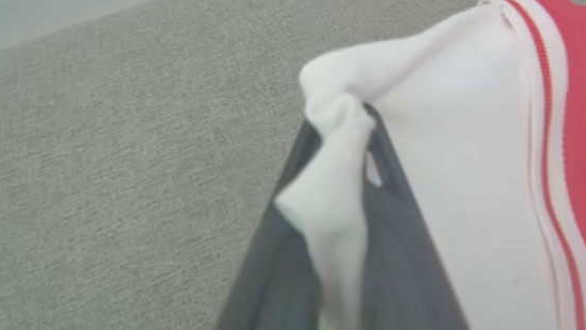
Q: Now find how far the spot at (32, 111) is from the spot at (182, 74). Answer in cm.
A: 7.5
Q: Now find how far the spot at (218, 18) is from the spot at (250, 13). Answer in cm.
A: 1.8
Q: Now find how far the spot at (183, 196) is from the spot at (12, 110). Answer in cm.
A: 10.8
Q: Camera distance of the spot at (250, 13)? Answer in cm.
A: 28.7
